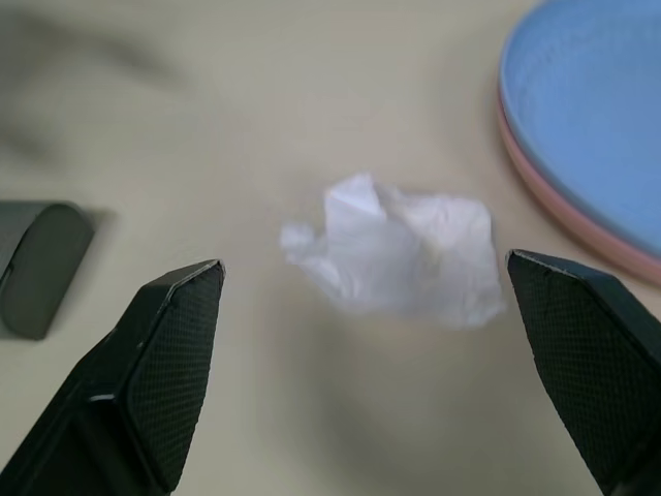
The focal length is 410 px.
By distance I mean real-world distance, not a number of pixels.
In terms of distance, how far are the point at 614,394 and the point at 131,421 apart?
73 millimetres

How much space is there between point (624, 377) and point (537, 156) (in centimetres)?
12.9

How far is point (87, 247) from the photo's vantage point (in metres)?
0.191

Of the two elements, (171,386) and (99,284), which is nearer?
(171,386)

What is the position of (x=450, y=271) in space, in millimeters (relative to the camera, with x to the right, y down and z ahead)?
(42, 9, 139)

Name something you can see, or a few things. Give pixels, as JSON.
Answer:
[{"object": "crumpled clear wad", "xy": [398, 257]}]

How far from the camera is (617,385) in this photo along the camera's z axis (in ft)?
0.206

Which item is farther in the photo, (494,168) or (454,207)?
(494,168)

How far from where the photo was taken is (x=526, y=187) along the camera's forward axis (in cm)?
19.0

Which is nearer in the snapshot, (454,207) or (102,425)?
(102,425)

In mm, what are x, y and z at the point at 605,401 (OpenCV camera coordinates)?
(45, 25, 65)

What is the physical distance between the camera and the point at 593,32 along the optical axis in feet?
0.730

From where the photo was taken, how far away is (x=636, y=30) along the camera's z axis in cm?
22.6

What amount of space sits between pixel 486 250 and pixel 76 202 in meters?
0.197

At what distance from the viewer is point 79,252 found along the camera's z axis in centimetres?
18.6

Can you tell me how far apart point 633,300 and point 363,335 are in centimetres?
9.5

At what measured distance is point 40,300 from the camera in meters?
0.166

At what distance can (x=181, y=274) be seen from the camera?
83mm
